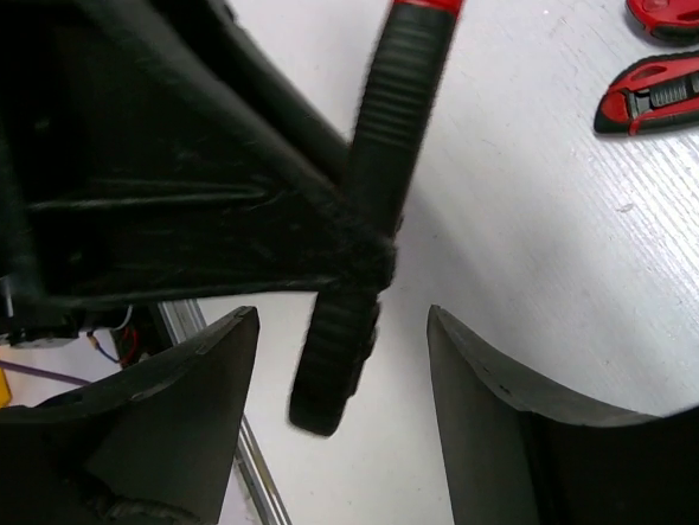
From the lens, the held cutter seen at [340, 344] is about 0.12 metres away.
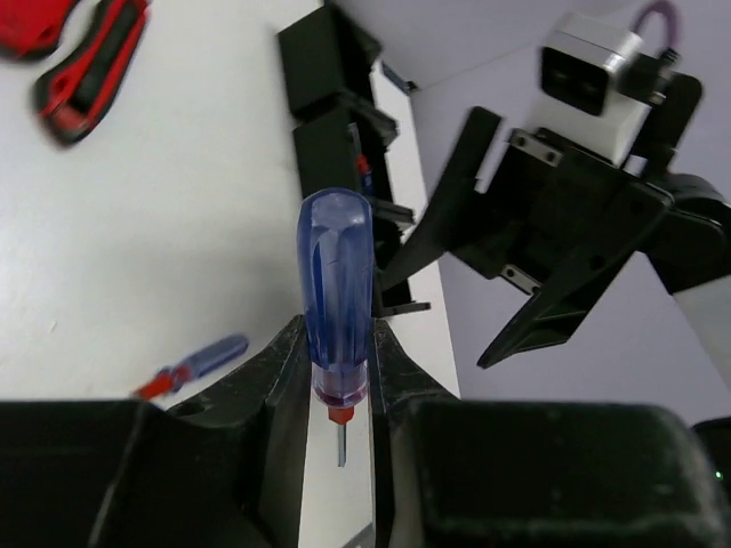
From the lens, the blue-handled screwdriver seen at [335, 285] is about 0.11 metres away.
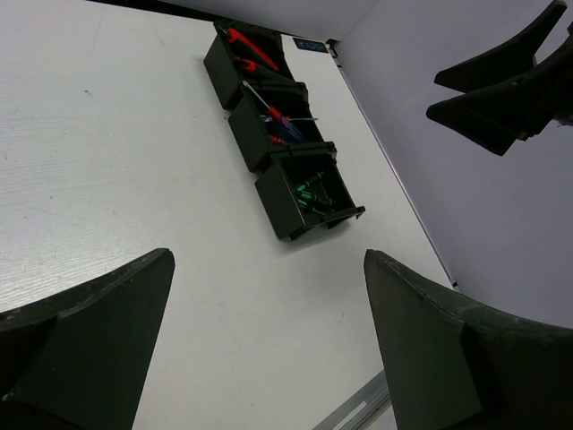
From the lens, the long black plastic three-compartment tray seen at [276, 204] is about 0.53 metres away.
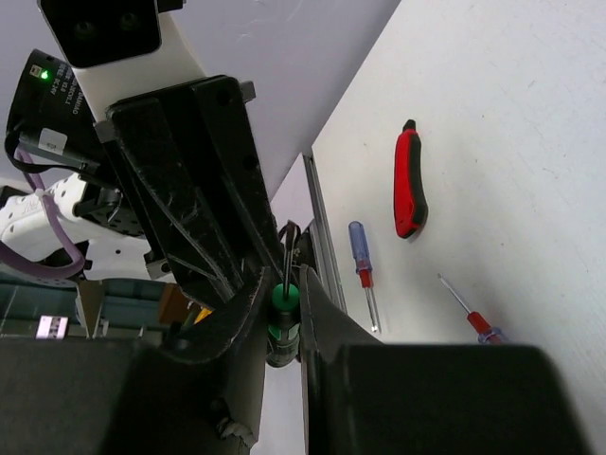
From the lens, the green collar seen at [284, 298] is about 0.13 metres away.
